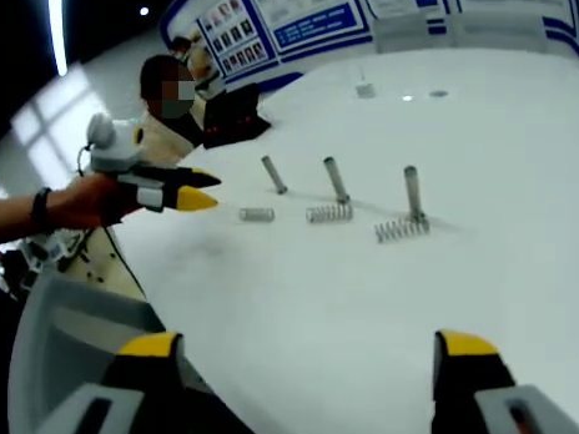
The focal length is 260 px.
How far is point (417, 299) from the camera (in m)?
0.183
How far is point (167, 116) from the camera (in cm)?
85.6
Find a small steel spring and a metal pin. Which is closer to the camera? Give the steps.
Small steel spring: at (332, 212), depth ~ 28.7 cm
Metal pin: at (282, 190), depth ~ 36.6 cm
Compare the depths: 28.7 < 36.6
Closer: small steel spring
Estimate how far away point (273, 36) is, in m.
2.405
